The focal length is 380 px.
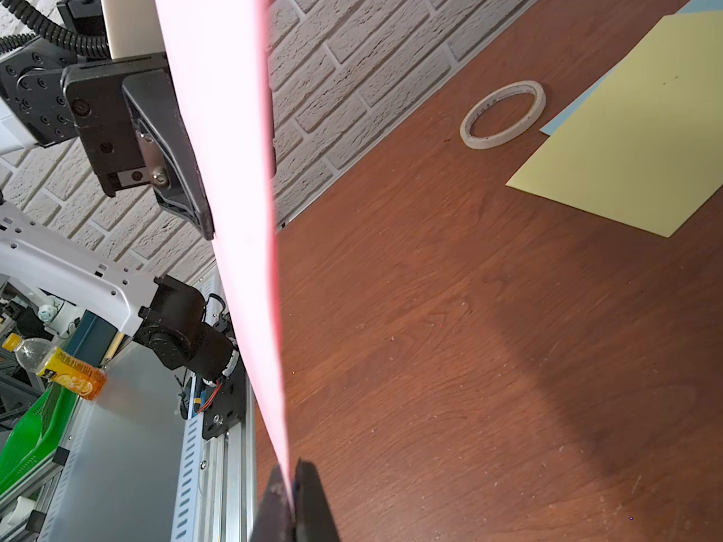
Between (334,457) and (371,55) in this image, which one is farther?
(371,55)

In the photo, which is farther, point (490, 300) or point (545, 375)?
point (490, 300)

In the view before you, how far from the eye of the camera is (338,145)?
70.2 cm

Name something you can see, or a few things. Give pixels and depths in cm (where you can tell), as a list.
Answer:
- yellow document (671, 111): 35.9 cm
- clear tape roll (502, 114)

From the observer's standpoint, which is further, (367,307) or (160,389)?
(160,389)

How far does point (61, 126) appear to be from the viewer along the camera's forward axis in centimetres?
24.9

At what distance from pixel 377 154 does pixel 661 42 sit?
322 millimetres

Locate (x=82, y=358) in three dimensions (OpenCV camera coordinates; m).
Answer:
(-0.652, 0.190, 0.796)

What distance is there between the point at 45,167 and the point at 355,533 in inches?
28.11

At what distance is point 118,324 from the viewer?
426mm

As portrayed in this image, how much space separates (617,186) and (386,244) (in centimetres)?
21.9

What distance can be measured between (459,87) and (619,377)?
43.3cm

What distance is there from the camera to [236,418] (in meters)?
0.444

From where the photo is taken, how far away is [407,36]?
0.642 meters

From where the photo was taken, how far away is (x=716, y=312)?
26.4cm

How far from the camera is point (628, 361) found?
0.896 ft

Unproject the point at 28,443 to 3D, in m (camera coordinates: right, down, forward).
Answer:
(-0.986, 0.478, 0.982)

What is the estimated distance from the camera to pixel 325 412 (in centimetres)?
38.1
